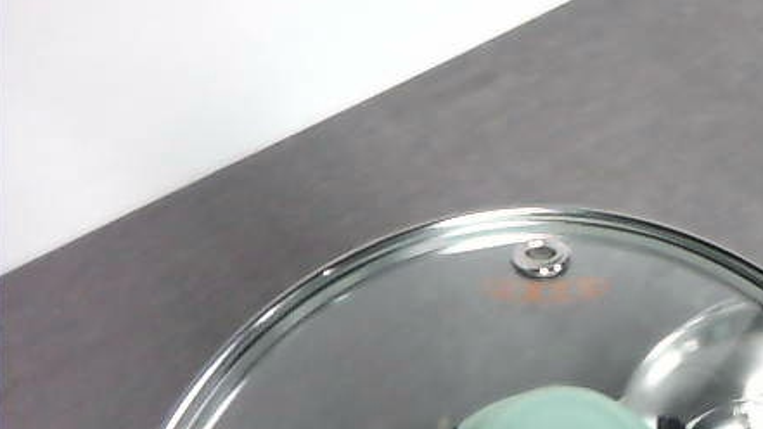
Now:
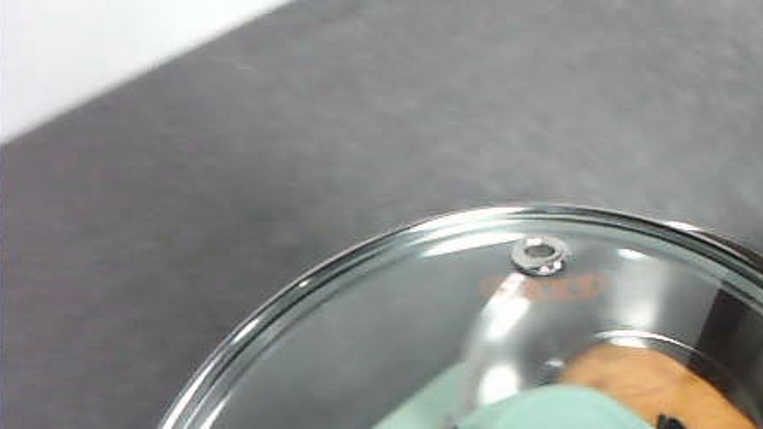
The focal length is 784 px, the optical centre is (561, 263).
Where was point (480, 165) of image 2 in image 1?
hidden
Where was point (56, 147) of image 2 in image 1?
[216, 200]
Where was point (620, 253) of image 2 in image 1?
moved
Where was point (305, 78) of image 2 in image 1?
[441, 142]
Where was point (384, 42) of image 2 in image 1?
[515, 110]
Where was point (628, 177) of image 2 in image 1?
[749, 246]
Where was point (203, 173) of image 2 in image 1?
[348, 228]
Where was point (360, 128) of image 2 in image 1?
[492, 191]
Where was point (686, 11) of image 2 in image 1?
out of view
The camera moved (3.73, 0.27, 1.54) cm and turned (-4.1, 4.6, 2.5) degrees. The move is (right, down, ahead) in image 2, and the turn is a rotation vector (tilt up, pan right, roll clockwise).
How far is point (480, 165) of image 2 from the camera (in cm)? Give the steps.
Match in image 1: hidden, so can't triangulate
Depth by eye ≈ 50.8 cm
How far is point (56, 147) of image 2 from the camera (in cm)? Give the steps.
Match in image 1: (216, 200)
Lens distortion: small
With the camera's turn undone = (216, 200) rotated by (4.1, -4.6, -2.5) degrees = (131, 157)
Shift in x = 131 − 56 = 75 px
Pixels from centre = 131 − 561 = -430 px
Depth = (focal length × move right − pixels from centre × move ahead) / shift = (784 × 3.73 − (-430) × 1.54) / 75 = (2924.32 − (-662.2)) / 75 = 3586.52 / 75 = 47.8 cm
